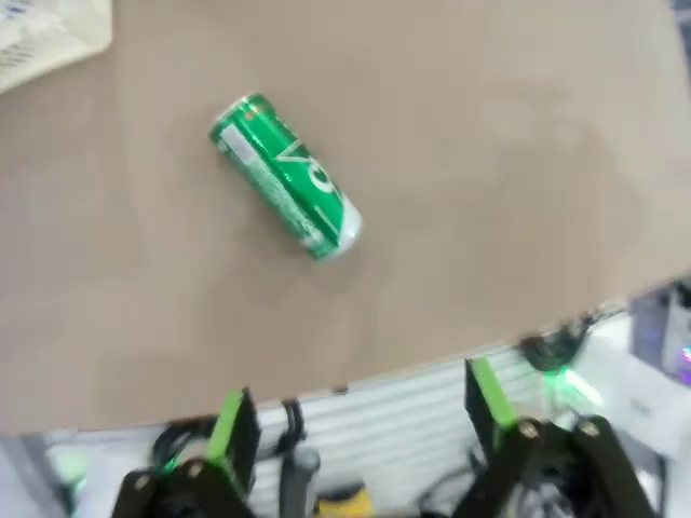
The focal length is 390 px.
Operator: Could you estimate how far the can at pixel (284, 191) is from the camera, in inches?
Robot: 10.9in
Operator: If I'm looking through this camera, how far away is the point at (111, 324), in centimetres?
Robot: 30.8cm
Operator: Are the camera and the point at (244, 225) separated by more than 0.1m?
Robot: yes
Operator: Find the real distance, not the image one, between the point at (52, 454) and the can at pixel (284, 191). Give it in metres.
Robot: 0.579m
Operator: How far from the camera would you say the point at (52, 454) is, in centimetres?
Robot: 44.3cm
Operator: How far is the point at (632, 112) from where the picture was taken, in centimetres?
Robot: 39.9cm
